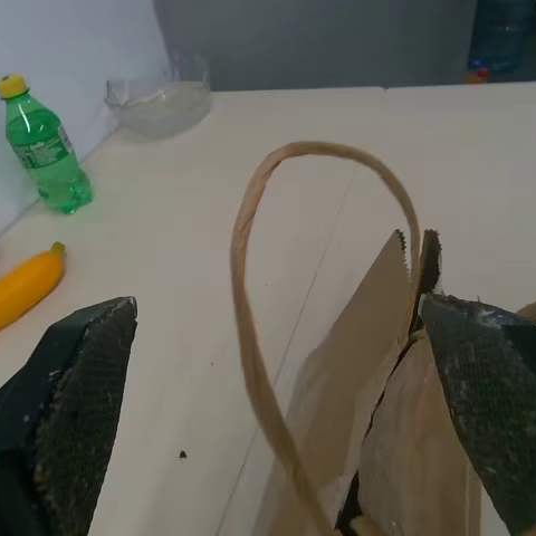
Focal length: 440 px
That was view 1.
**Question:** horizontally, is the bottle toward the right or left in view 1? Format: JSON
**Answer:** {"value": "left"}

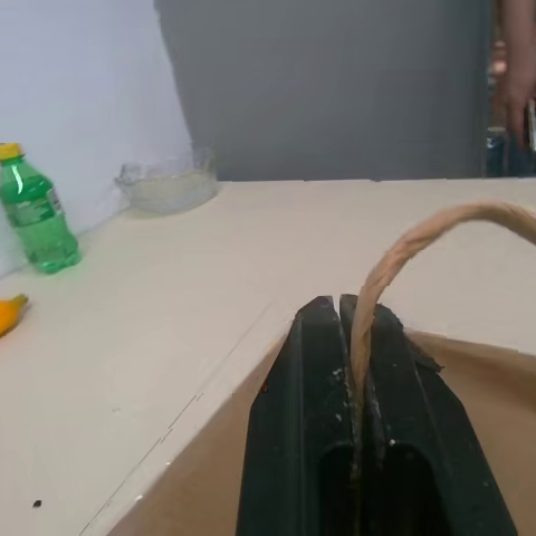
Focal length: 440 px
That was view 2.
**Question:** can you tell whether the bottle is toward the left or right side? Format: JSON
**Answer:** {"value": "left"}

